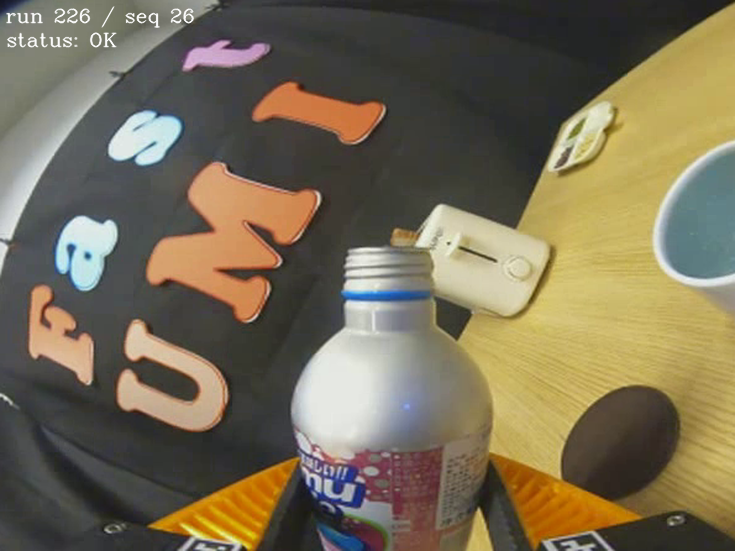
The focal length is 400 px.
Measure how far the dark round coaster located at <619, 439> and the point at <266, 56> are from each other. 36.8 in.
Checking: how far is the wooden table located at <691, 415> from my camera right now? 5.9 in.
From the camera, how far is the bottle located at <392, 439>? 3.7 in.
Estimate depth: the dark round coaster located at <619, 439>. 7.6 in.
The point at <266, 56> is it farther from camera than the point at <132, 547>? Yes.
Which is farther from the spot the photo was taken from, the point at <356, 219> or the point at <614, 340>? The point at <356, 219>.
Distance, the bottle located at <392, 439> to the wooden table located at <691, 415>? 6.9 in.
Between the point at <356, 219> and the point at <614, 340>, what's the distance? 21.9 in.
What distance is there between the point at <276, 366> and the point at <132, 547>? 28.6 in.
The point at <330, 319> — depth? 29.7 in.
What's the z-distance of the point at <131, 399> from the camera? 30.7 in.
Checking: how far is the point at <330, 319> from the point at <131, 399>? 20.8 in.
